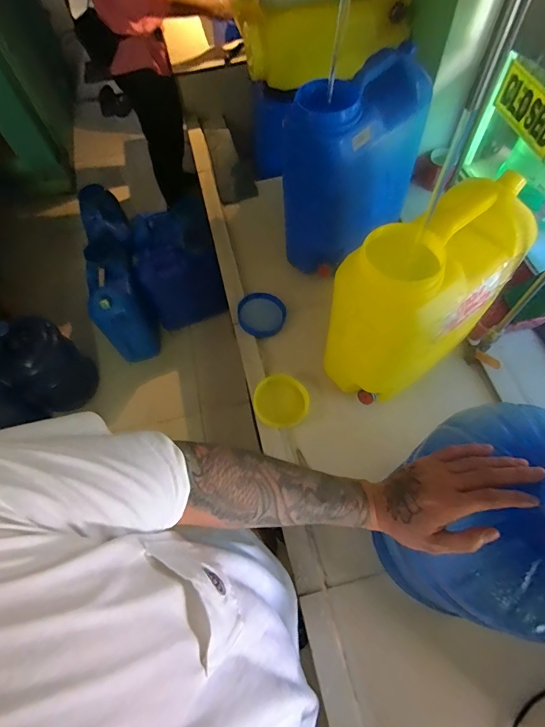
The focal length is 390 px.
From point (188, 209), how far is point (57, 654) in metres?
1.407

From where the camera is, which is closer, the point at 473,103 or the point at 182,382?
the point at 473,103

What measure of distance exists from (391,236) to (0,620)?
55.4 centimetres

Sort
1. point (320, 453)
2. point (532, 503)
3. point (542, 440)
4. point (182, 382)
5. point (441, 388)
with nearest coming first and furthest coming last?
1. point (532, 503)
2. point (542, 440)
3. point (441, 388)
4. point (320, 453)
5. point (182, 382)

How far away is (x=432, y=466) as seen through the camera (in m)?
0.425

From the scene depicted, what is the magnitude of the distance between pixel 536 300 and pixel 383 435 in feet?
1.559

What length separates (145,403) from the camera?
167.7cm

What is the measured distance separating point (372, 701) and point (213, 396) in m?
1.199

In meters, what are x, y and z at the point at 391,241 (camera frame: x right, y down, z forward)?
(0.166, -0.171, 0.546)

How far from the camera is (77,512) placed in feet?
0.749

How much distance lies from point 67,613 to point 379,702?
26.94 inches

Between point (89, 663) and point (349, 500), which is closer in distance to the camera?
point (89, 663)

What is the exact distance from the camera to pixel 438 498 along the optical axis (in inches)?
15.74

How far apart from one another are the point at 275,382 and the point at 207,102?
3.657ft

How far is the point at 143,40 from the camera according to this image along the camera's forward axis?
1.320 m

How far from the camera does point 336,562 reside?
738mm

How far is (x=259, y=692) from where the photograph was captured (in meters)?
0.288

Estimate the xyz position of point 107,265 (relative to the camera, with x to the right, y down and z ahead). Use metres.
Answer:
(-0.588, -0.351, 1.387)

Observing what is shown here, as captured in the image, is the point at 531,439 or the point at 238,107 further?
the point at 238,107

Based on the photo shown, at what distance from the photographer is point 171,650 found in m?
0.214

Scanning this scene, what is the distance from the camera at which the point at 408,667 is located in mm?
646

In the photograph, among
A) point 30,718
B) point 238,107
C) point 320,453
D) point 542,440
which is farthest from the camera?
point 238,107

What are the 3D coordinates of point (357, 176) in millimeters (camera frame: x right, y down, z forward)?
(171, -376, 782)
